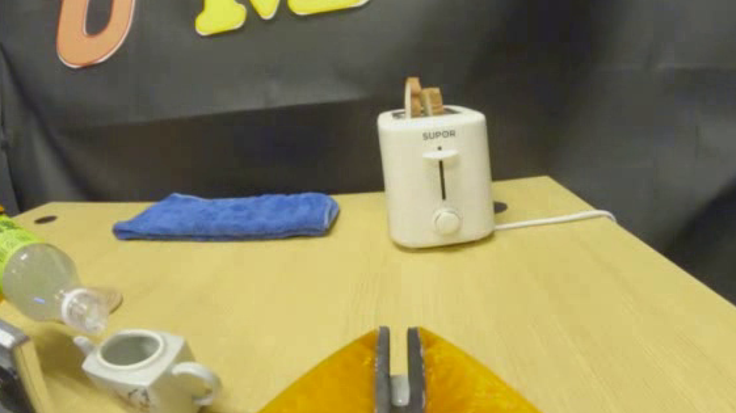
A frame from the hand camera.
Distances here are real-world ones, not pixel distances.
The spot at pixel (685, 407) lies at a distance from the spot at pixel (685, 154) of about 589 mm.
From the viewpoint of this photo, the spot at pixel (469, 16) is 628 mm away.
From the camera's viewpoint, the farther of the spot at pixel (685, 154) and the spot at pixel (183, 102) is the spot at pixel (183, 102).
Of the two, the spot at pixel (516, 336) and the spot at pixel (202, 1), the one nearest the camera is the spot at pixel (516, 336).
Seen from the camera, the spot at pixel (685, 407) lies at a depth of 175 mm.
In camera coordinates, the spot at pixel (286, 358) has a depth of 314 mm.
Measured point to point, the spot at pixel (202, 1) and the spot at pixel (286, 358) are 802 mm apart.
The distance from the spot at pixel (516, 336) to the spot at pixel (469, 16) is 571 mm.
